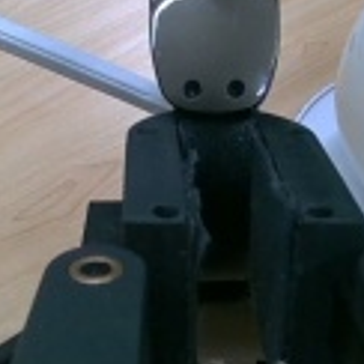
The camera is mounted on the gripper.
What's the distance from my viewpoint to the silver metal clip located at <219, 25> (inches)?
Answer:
4.0 inches.
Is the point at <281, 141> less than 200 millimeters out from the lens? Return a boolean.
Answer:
True
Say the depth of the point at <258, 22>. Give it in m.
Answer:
0.101 meters.
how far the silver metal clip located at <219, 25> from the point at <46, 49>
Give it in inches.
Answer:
2.8 inches.
